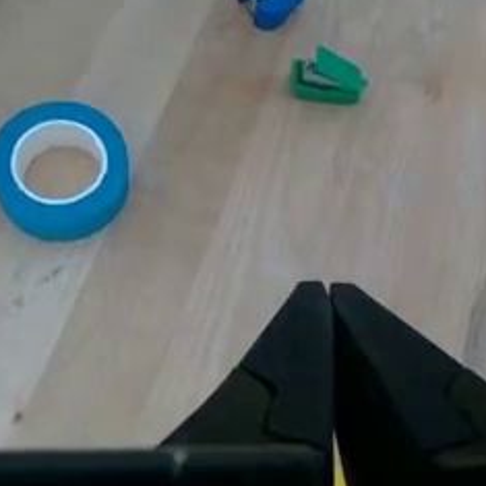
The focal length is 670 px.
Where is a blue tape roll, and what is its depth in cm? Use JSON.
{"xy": [56, 123], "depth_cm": 31.0}
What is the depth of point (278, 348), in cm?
8.0
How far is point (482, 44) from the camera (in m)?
0.404
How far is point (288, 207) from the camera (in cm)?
34.1
